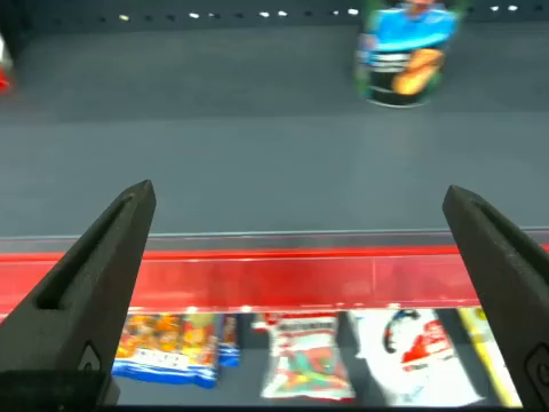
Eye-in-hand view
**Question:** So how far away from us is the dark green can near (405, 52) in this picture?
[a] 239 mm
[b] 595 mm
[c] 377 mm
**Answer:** a

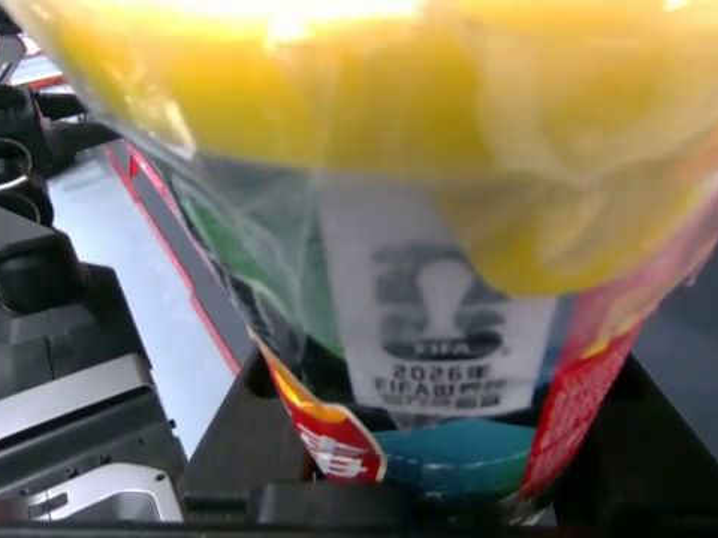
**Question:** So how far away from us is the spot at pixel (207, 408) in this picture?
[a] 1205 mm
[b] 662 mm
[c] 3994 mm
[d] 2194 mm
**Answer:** a

